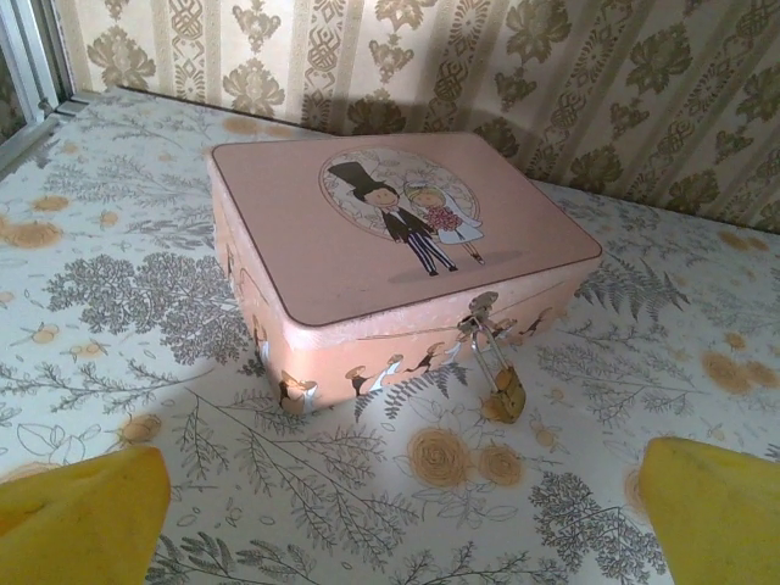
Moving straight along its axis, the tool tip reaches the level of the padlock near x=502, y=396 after 18.7cm.
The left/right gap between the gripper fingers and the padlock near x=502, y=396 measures 7.2cm right.
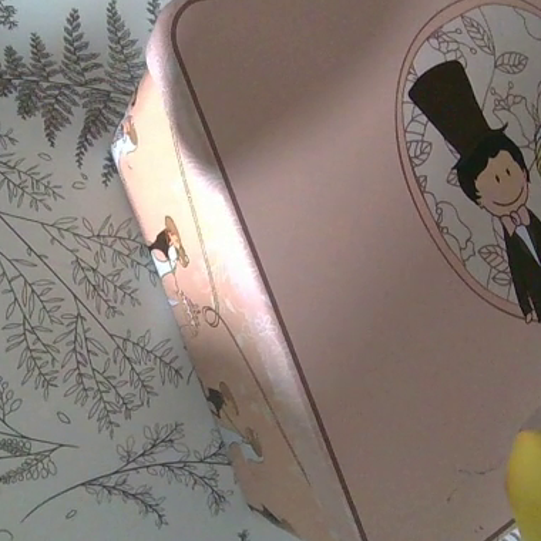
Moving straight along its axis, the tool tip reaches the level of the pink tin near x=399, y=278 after 7.8cm.
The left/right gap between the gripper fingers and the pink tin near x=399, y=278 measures 5.3cm right.
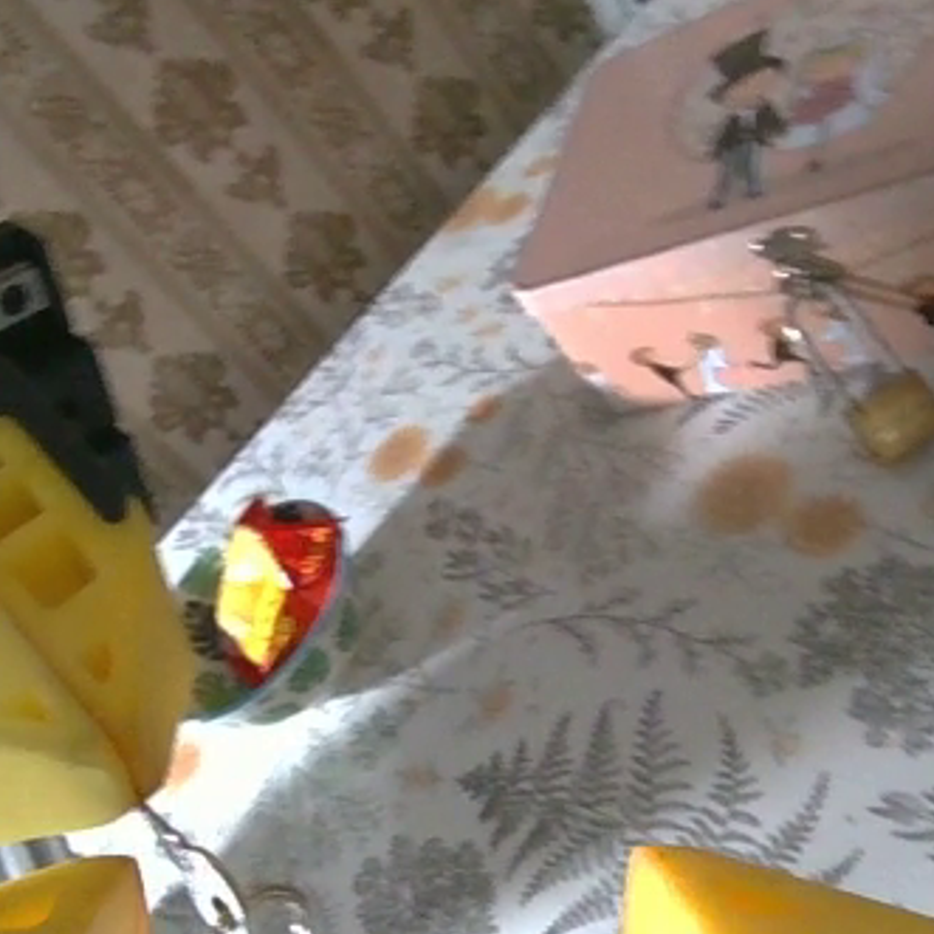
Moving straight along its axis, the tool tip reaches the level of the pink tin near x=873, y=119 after 33.7cm.
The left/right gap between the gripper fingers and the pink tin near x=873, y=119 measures 17.7cm right.
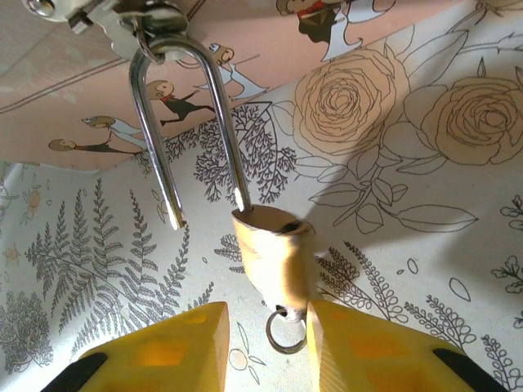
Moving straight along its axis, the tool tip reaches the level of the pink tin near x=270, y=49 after 4.9cm.
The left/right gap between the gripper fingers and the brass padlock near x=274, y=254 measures 0.2cm right.
